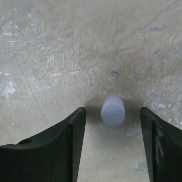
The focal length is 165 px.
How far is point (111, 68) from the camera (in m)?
0.145
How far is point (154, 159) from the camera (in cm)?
10.0
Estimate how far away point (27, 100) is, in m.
0.153
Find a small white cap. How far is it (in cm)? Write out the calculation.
Position in the image: (113, 111)
Opposite edges: (101, 111), (125, 111)
Apparent size = 125 - 101 = 24 px
Actual size ≈ 1.9 cm
Distance from the camera = focal length × actual size / apparent size = 165 × 1.9 / 24 = 13.1 cm
